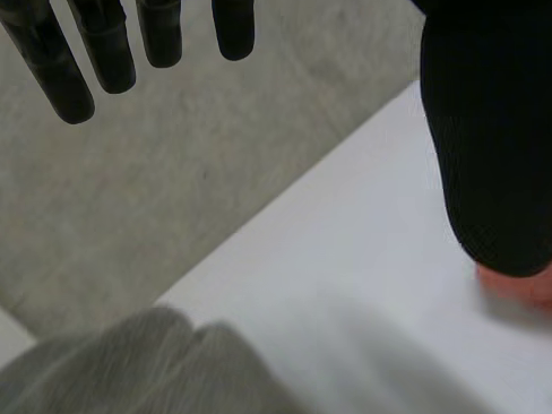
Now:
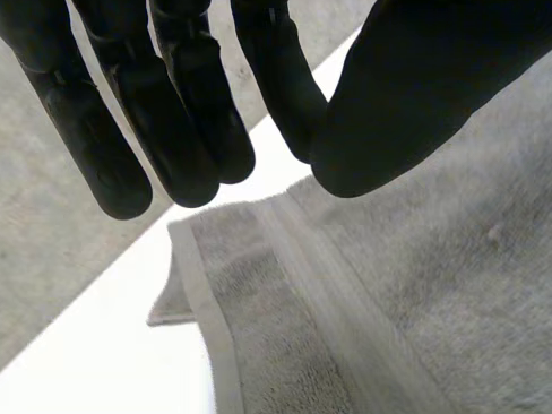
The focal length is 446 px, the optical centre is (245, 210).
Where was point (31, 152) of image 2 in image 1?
[229, 91]
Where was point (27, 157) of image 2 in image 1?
[227, 96]
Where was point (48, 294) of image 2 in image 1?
[236, 208]
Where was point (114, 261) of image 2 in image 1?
[289, 187]
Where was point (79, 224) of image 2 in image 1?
[263, 153]
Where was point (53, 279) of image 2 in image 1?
[241, 197]
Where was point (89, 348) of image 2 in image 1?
[271, 254]
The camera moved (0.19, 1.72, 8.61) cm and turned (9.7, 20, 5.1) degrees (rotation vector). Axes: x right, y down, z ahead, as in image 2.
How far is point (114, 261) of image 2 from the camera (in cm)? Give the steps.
Same point in image 1: (289, 187)
Lens distortion: small
With the camera's turn undone = (289, 187) rotated by (-9.7, -20, -5.1) degrees = (132, 267)
Disparity in x = 132 − 114 = 18 px
Pixels from centre = 132 − 245 = -113 px
Depth = (focal length × move right − pixels from centre × move ahead) / disparity = (446 × 0.19 − (-113) × 8.61) / 18 = (84.74 − (-972.93)) / 18 = 1057.67 / 18 = 58.8 cm
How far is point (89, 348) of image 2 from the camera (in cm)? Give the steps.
Same point in image 1: (271, 254)
Lens distortion: small
With the camera's turn undone = (271, 254) rotated by (-9.7, -20, -5.1) degrees = (117, 341)
Disparity in x = 117 − 89 = 28 px
Pixels from centre = 117 − 245 = -128 px
Depth = (focal length × move right − pixels from centre × move ahead) / disparity = (446 × 0.19 − (-128) × 8.61) / 28 = (84.74 − (-1102.08)) / 28 = 1186.82 / 28 = 42.4 cm
